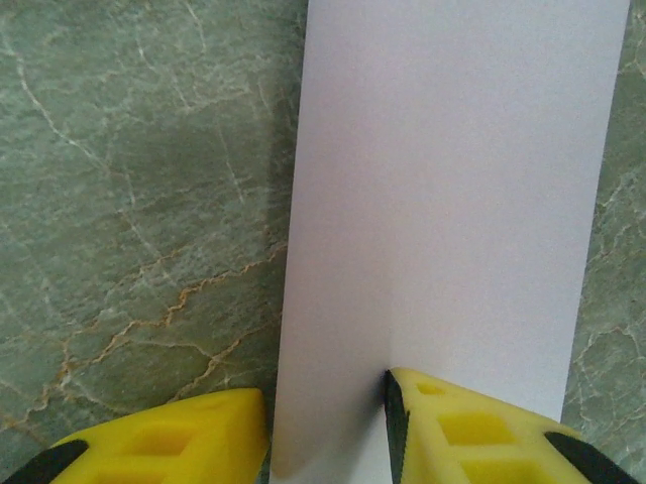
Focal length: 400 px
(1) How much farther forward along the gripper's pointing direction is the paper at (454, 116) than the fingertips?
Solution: 3 centimeters
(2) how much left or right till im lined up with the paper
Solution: right by 3 centimeters
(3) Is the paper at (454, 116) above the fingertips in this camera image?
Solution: yes
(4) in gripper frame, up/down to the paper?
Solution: up by 6 centimeters
